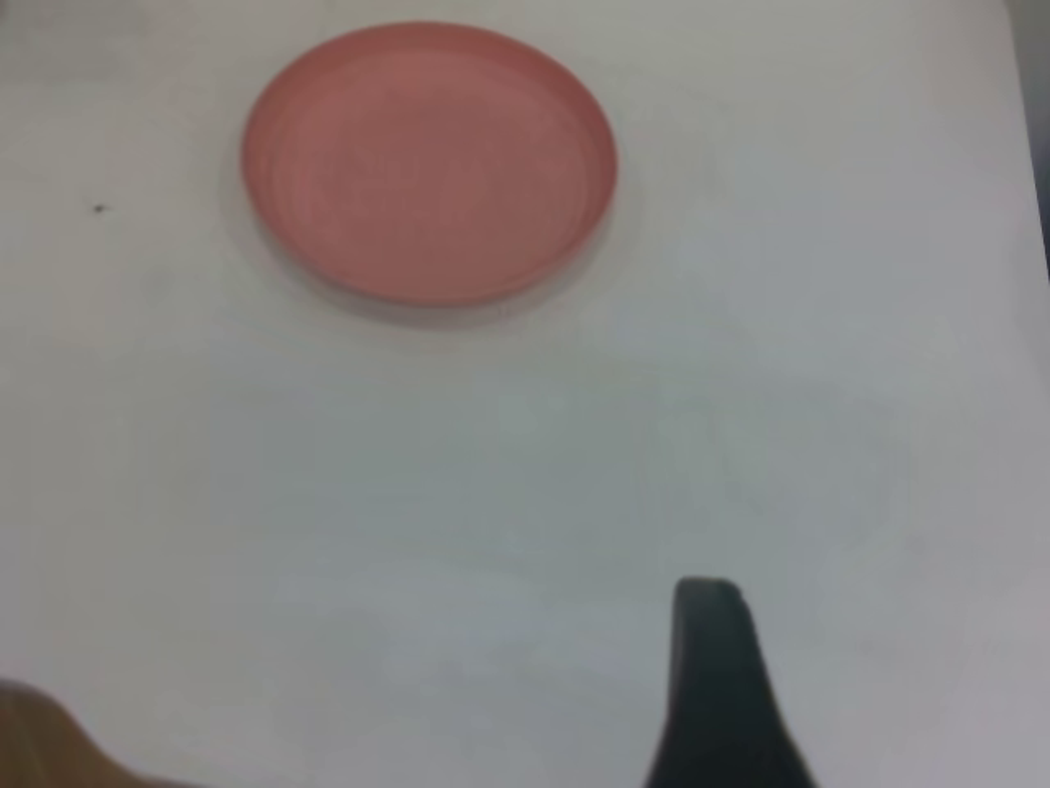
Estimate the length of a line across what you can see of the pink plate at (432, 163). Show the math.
Physical size ~ 20.5 cm
Edge pixels: (243, 164), (616, 164)
Apparent size = 616 - 243 = 373 px
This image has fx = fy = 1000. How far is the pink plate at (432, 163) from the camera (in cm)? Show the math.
Depth = focal length * physical size / apparent size = 1000 * 20.5 / 373 = 55.0 cm
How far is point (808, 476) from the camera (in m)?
0.485
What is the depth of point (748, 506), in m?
0.475
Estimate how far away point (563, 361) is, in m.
0.509
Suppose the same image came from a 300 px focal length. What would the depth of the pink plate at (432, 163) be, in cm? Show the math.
Depth = focal length * physical size / apparent size = 300 * 20.5 / 373 = 16.5 cm
